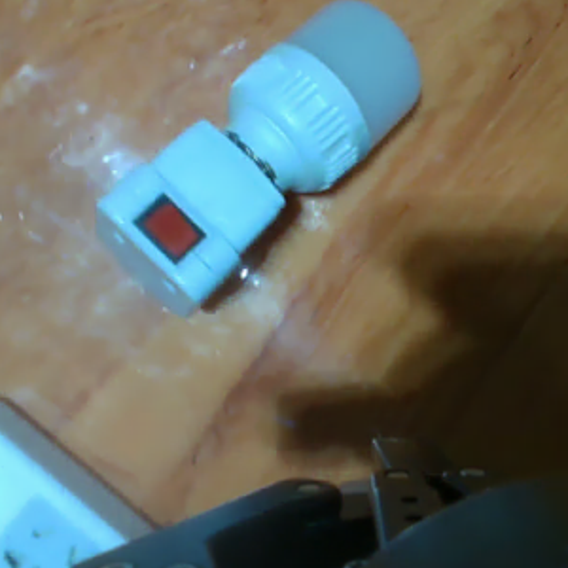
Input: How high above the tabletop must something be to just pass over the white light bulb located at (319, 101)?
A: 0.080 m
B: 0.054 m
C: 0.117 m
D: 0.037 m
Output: A
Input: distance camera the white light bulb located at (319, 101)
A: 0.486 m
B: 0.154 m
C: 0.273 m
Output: C
